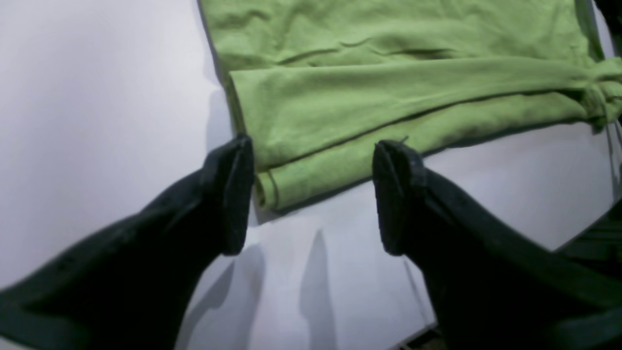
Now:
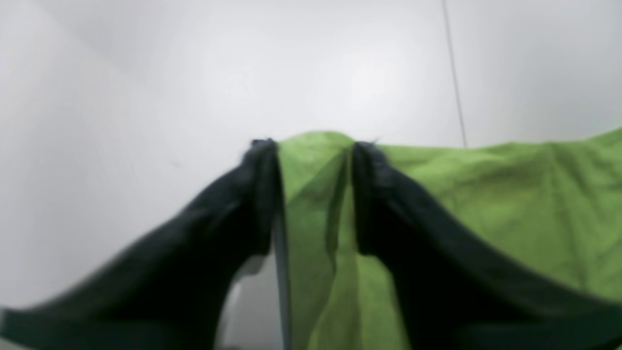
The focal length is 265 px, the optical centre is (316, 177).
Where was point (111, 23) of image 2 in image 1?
out of view
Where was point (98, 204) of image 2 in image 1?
out of view
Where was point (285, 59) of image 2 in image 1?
out of view
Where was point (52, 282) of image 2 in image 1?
out of view
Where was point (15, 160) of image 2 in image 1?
out of view
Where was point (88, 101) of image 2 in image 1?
out of view
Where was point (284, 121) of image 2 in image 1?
out of view
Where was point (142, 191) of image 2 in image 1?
out of view
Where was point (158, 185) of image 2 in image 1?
out of view
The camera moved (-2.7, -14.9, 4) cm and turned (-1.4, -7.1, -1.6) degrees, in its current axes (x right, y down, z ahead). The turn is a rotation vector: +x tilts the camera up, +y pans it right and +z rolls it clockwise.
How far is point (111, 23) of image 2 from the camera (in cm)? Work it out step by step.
In image 1: out of view, so can't triangulate
Depth by eye ≈ 10.5 cm
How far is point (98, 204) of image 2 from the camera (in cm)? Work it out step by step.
In image 1: out of view, so can't triangulate
Depth by eye ≈ 10.0 cm
